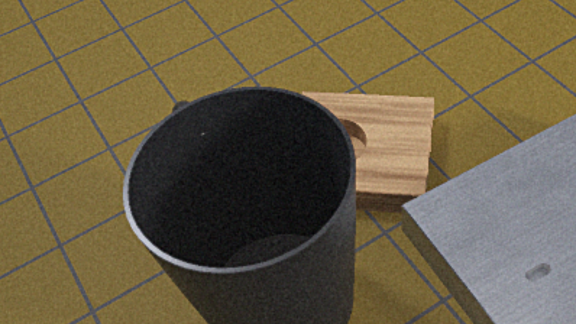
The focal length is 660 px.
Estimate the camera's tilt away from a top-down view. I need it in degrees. 40
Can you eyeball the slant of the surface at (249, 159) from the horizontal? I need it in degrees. 86
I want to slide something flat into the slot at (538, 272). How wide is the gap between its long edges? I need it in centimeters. 0.6
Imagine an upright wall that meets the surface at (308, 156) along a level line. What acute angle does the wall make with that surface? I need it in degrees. 4
